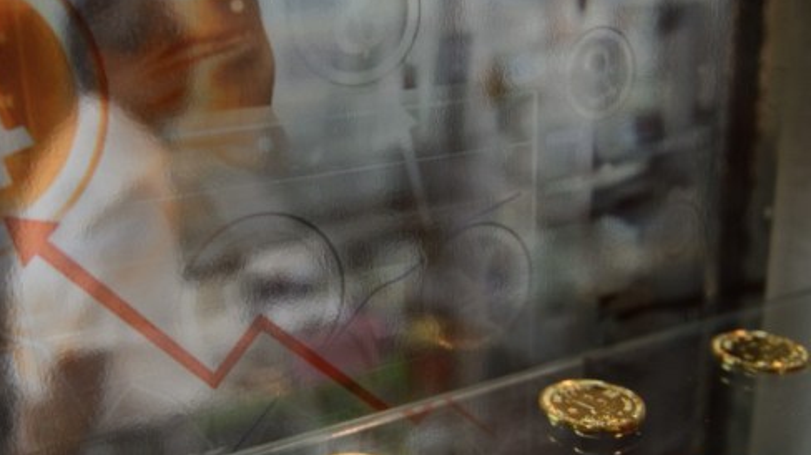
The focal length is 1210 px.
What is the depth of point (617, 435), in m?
0.446
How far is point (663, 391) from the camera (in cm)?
47.5
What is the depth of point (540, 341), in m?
0.497
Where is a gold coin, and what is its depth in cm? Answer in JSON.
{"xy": [592, 407], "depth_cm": 45.8}
